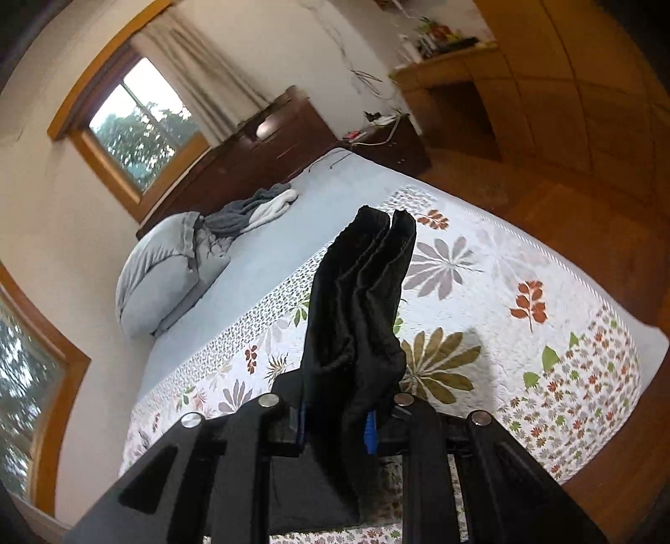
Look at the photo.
(1) the depth at the spot at pixel (136, 345)? I need it in m. Roughly is fine.
Solution: About 1.7 m.
(2) How far away from the viewer does the dark wooden headboard near (251, 155) sit? I need it in m. Roughly is fine.
Solution: About 1.7 m.
(3) What's the z-distance of the soft grey pillow near (163, 272) from the camera? I need it in m. Roughly is fine.
Solution: About 1.2 m.
